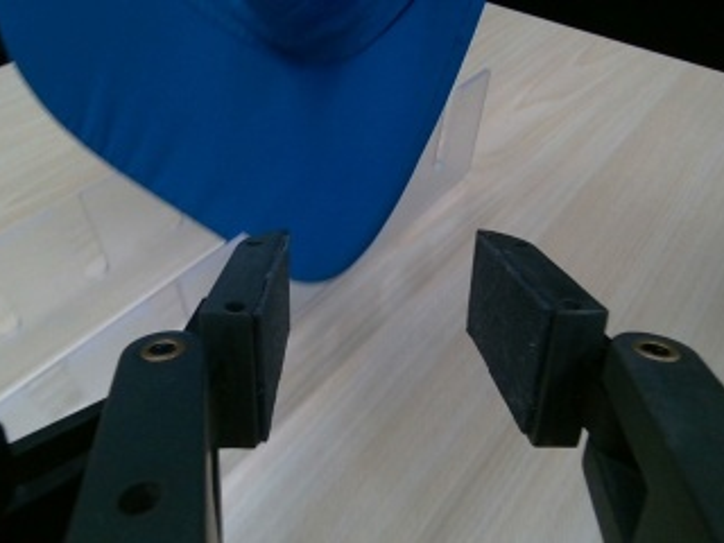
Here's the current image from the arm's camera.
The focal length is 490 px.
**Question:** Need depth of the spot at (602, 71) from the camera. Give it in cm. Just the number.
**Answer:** 37.3

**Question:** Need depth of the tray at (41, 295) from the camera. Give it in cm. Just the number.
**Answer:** 19.2

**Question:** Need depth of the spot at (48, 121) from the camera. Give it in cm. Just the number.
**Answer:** 33.4

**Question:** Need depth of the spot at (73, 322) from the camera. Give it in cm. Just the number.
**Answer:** 20.9

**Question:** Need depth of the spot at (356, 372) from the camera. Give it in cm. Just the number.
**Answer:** 21.0

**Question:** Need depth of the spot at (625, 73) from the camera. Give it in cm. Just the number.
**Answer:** 37.1

